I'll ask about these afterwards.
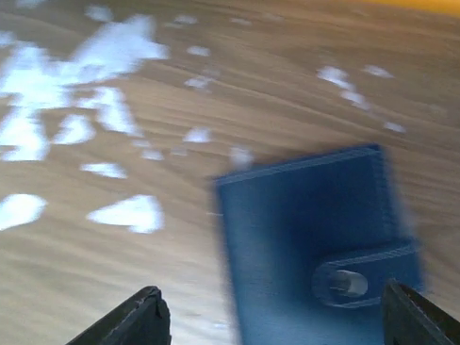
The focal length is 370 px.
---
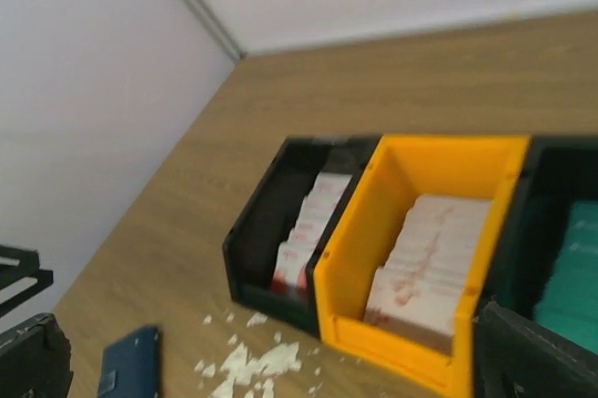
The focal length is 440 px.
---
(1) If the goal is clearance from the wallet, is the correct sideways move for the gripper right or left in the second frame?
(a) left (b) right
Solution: (b) right
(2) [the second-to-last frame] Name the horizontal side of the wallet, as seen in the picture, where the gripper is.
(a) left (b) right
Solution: (a) left
